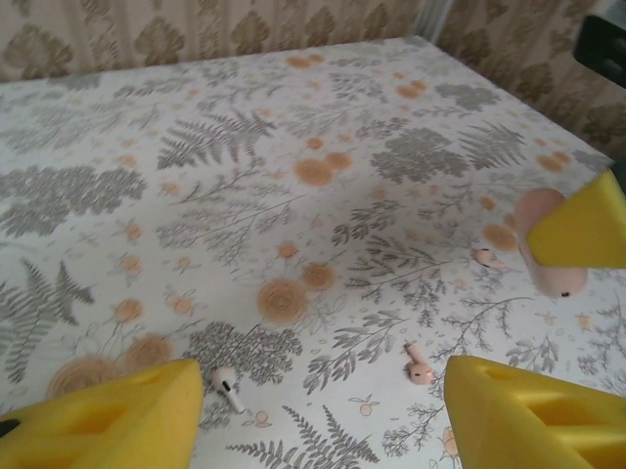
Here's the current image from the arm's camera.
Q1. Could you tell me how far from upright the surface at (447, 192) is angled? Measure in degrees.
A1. 90

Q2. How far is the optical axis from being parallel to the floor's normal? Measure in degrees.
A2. 43

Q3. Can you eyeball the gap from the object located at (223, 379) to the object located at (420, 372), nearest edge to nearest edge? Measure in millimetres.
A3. 124

